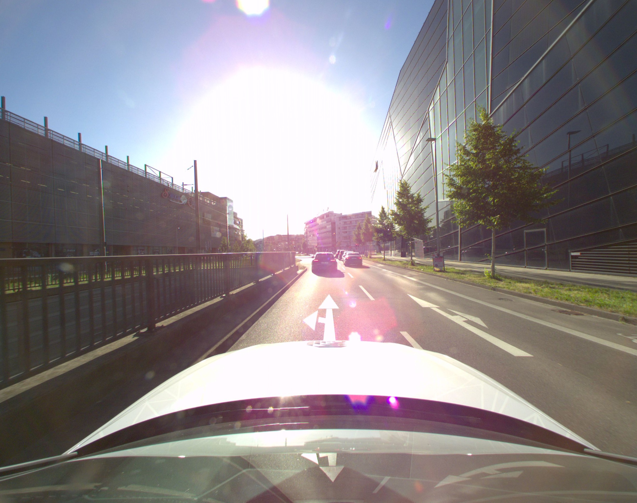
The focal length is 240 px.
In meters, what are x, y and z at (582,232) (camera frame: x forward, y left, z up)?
(10.89, -11.85, 0.78)

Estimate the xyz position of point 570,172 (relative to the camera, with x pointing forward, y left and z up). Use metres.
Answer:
(11.33, -11.76, 3.64)

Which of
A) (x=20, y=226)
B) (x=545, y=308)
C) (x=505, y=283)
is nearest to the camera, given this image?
(x=545, y=308)

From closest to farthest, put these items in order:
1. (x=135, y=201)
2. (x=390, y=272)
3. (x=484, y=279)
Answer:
1. (x=484, y=279)
2. (x=390, y=272)
3. (x=135, y=201)

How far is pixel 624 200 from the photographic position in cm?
930

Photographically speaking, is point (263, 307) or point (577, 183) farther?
point (577, 183)

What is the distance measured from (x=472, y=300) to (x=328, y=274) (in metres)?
9.07

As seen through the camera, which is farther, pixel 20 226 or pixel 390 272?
pixel 20 226

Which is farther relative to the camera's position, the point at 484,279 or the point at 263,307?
the point at 484,279

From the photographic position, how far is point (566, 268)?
38.1 ft

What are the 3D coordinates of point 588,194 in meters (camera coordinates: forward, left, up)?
(10.60, -11.81, 2.44)

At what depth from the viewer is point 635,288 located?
7.28 meters

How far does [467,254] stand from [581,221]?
9.23m

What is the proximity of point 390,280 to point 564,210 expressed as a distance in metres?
9.09

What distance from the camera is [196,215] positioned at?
1975cm

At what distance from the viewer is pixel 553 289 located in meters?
7.84

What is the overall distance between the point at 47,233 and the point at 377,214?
52.6 meters

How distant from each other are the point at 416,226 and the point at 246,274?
52.4 feet

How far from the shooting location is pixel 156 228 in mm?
64657

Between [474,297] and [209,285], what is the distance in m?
7.85

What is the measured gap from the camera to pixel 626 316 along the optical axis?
504 cm

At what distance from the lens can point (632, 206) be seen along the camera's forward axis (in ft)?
29.8

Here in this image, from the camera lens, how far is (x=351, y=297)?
7.95 metres
